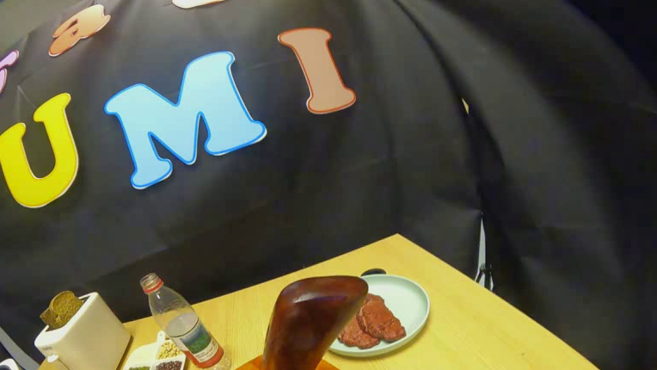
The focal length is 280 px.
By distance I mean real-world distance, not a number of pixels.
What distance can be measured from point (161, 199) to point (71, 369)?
49.3 centimetres

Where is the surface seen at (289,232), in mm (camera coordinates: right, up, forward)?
(-95, -132, 665)

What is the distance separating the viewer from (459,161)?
0.680m

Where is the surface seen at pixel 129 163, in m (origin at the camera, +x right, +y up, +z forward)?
(-0.464, 0.086, 0.537)

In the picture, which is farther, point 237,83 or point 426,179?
point 426,179

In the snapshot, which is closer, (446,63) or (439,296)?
(439,296)

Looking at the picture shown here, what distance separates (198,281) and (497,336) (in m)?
0.663

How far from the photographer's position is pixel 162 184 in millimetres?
565

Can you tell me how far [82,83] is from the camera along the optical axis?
0.474 metres

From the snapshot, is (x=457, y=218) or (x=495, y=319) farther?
(x=457, y=218)

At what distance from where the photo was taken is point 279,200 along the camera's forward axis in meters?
0.652

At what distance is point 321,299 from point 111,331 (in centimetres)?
65.2

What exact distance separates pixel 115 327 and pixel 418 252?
731 millimetres

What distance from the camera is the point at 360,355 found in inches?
12.17

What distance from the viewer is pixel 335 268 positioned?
0.603 m

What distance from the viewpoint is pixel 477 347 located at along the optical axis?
0.269m

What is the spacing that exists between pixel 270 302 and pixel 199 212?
29.0 centimetres

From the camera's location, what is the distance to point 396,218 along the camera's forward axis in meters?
0.753

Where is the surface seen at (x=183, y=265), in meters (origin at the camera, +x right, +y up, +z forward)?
(-0.355, -0.215, 0.585)

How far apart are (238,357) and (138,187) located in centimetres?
49.1

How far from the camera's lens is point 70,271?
18.70 inches
